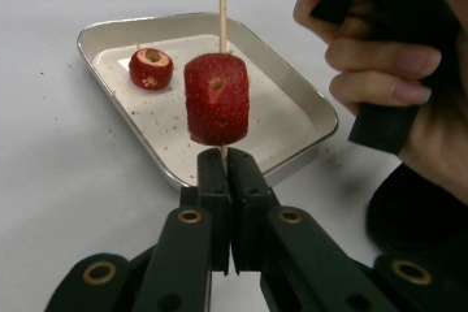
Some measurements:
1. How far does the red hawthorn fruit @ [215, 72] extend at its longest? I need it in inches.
Maybe 1in.
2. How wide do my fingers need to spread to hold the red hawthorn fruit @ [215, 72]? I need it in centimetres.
Probably around 2cm.
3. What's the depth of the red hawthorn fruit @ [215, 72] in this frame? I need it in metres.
About 0.08m from the camera.
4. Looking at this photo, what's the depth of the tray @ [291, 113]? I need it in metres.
It's about 0.22m away.
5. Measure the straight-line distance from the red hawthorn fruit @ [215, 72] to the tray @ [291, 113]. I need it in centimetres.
~16cm
